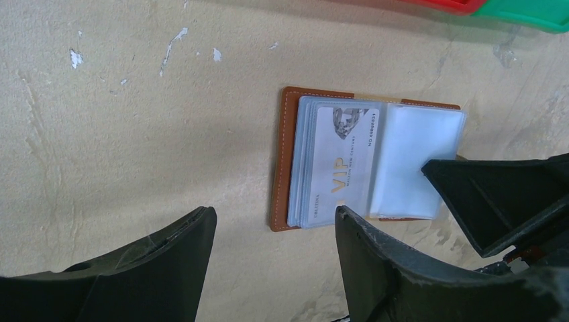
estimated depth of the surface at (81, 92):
14.9 cm.
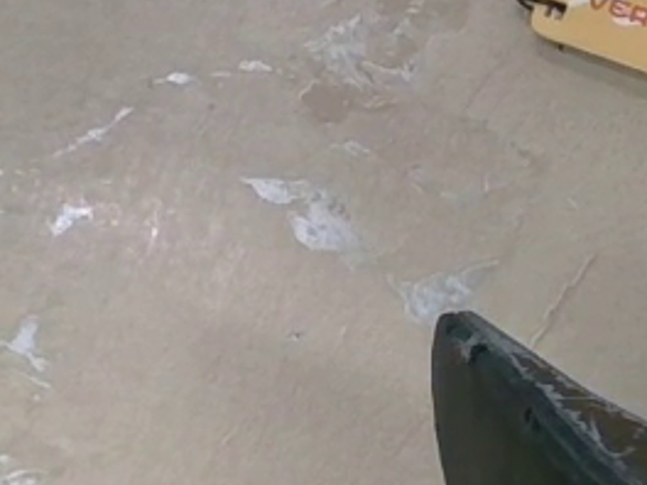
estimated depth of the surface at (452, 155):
30.1 cm.
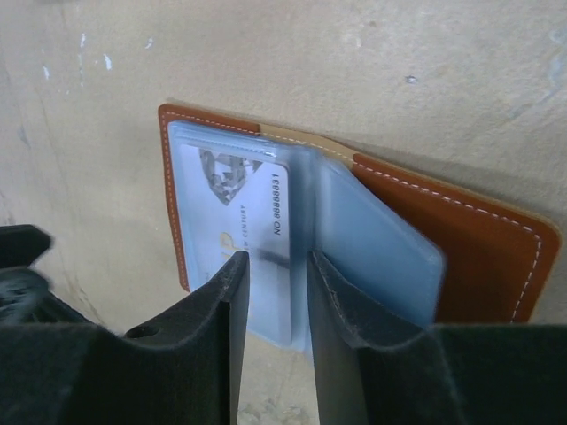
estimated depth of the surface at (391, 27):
10.6 cm.
